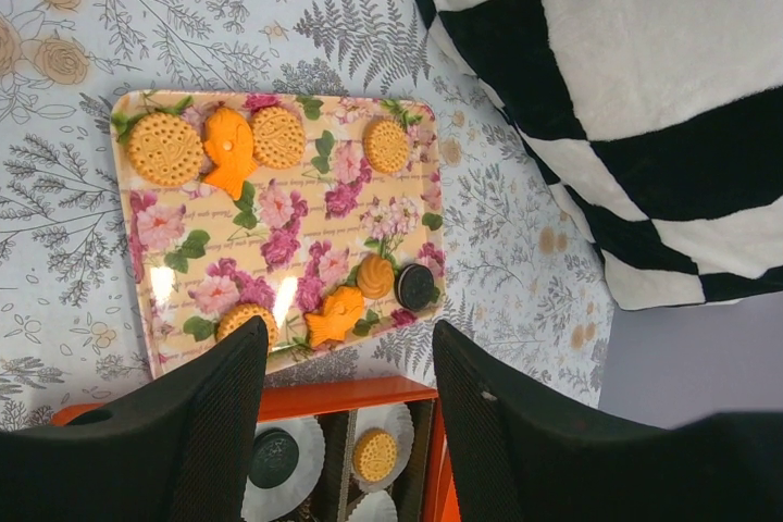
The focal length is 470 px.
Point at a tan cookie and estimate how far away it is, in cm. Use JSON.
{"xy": [164, 144], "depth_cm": 31.1}
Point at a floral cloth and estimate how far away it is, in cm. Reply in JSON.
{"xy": [21, 345], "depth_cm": 28.2}
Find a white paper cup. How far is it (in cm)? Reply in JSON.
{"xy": [270, 502], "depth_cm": 38.6}
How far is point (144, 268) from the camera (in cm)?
31.9
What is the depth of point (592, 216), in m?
0.626
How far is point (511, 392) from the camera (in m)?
0.088
